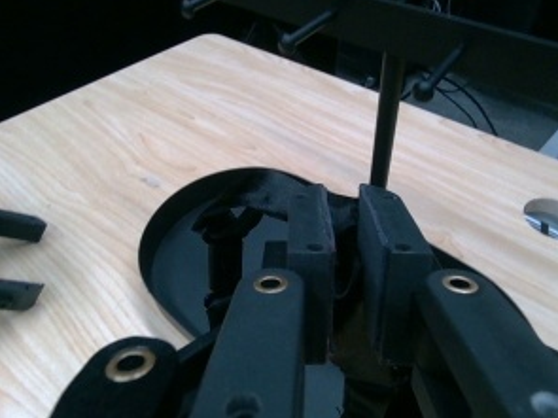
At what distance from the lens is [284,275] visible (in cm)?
7.4

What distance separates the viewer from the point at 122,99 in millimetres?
520

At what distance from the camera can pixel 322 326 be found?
0.260ft

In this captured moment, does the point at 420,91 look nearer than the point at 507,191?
Yes

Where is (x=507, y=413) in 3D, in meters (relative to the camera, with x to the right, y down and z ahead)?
(0.026, 0.023, 0.045)

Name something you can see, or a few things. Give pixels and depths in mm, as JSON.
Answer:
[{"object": "thin post", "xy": [384, 121], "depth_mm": 227}]

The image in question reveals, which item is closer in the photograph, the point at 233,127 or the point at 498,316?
the point at 498,316

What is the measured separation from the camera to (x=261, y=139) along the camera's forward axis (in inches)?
17.50

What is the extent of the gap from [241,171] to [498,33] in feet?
0.79

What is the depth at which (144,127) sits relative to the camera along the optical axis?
0.47 m

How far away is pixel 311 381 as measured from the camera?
10.13 inches

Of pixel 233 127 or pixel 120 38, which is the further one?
pixel 120 38

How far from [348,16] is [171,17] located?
1201 millimetres

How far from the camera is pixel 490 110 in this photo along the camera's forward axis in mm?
1535

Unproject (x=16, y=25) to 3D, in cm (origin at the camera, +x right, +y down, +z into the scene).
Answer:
(-56.0, -39.3, 91.2)

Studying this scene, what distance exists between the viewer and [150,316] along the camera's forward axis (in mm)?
302

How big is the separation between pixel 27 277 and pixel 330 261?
0.34m
